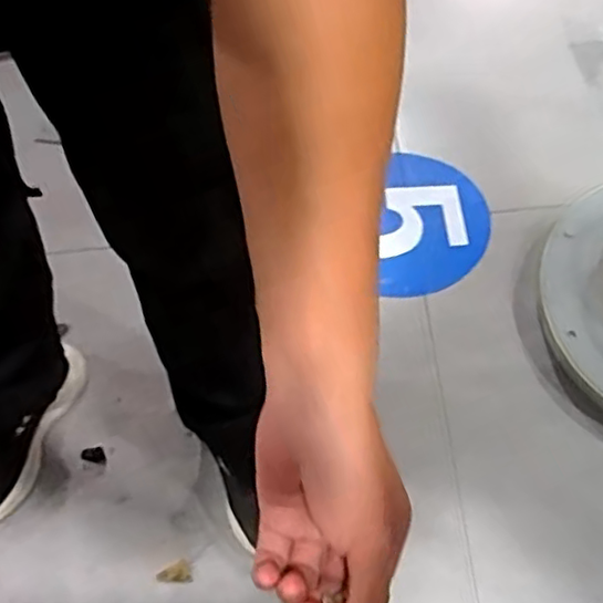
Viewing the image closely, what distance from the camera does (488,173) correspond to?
4.076ft

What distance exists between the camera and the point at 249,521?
0.838m

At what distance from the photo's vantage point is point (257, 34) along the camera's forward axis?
277mm

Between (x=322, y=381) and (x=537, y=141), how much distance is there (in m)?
1.048

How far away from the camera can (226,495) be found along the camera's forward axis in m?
0.868

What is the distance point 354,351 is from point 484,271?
2.506 ft

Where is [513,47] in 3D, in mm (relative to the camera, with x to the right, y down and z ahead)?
(404, -478, 1306)

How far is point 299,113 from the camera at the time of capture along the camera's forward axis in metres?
0.277

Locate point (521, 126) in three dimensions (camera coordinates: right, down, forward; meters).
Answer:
(0.401, -0.315, 1.242)

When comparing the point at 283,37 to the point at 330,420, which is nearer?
the point at 283,37

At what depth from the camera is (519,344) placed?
3.141ft

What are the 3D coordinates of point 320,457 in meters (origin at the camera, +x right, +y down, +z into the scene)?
(0.009, 0.069, 0.303)

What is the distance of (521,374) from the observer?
92.8 cm

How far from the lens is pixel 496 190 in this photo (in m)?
1.217

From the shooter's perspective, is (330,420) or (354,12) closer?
(354,12)

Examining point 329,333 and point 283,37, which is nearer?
point 283,37

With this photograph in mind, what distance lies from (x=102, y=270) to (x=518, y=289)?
0.613 m

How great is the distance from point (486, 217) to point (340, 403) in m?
0.823

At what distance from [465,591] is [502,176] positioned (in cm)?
73.9

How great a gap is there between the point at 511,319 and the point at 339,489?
0.739 meters

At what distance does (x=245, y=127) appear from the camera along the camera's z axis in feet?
0.962
